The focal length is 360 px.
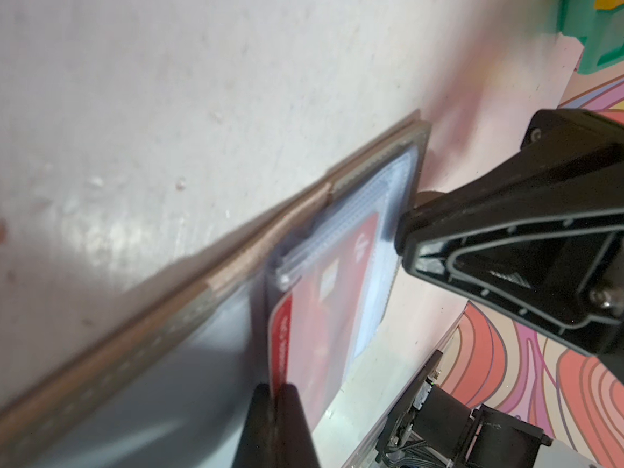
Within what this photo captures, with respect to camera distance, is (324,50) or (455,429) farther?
(455,429)

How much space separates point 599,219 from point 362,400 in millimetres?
193

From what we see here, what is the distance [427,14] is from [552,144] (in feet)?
0.248

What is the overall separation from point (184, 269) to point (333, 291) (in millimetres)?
53

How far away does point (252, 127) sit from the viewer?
0.062 metres

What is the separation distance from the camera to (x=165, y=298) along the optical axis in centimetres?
6.6

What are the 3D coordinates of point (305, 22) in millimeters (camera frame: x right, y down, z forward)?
(-1, -35, 61)

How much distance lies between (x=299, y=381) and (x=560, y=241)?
0.355ft

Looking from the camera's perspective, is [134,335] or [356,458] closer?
[134,335]

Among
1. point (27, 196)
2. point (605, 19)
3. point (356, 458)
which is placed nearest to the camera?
point (27, 196)

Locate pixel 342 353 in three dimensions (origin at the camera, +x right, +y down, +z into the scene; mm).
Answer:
(10, 41, 140)

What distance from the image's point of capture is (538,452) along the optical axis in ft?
1.350

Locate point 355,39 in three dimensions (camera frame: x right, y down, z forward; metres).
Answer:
(0.009, -0.039, 0.075)

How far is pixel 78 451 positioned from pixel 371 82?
0.093m

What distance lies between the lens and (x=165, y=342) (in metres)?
0.067

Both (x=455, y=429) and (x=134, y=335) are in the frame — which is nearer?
(x=134, y=335)

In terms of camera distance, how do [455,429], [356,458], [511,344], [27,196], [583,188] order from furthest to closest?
[511,344] > [455,429] > [356,458] > [583,188] > [27,196]

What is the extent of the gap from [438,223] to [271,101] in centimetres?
8.3

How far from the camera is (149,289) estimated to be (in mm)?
62

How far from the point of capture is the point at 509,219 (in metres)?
0.121

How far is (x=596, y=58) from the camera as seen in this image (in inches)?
11.70

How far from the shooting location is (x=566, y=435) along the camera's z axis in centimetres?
70.6

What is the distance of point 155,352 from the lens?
66mm
